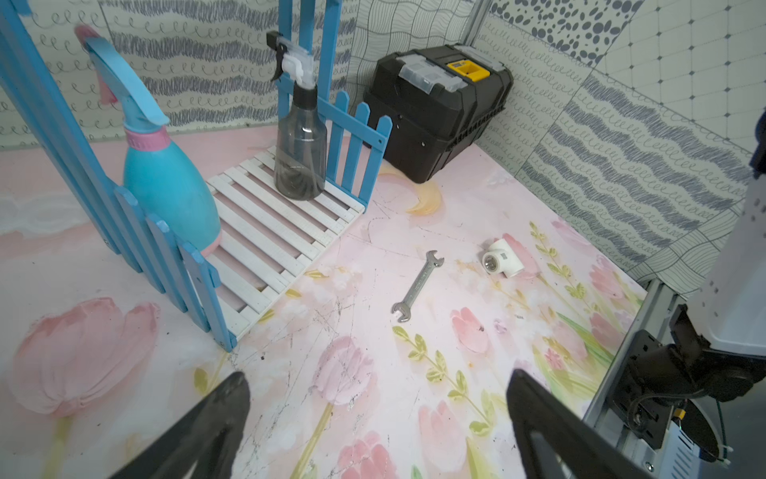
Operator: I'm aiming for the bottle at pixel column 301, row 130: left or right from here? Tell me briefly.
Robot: Left for the bottle at pixel column 301, row 130.
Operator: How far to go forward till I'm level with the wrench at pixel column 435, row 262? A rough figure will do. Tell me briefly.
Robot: 0.33 meters along the approach axis.
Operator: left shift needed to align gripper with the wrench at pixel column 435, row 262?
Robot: No
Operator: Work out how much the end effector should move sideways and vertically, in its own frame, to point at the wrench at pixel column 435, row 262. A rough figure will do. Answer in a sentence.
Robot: The gripper should go 0.10 meters to the right and 0.16 meters down.
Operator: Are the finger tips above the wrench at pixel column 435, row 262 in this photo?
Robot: No.
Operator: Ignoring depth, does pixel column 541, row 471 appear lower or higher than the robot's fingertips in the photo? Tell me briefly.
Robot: In the photo, pixel column 541, row 471 appears lower than the robot's fingertips.
